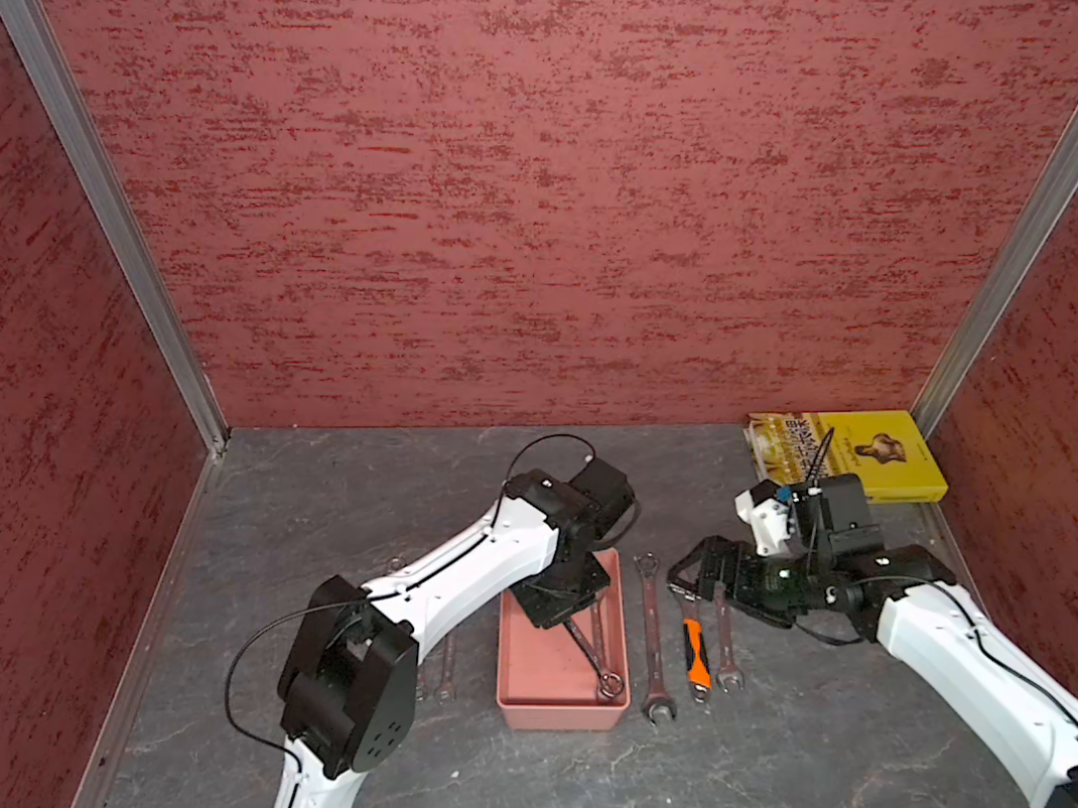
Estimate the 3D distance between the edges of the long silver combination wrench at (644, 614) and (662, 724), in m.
0.15
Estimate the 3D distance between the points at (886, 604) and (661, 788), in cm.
40.7
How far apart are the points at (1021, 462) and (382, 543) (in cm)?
91.6
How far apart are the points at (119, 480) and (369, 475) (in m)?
0.35
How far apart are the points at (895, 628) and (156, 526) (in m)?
1.00
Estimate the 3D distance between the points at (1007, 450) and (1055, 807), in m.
0.75
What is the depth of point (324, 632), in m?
0.54
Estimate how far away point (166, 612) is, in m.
1.06
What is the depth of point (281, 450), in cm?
121.4
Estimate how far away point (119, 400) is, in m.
0.99
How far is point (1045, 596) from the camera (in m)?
0.96
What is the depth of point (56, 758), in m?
0.86
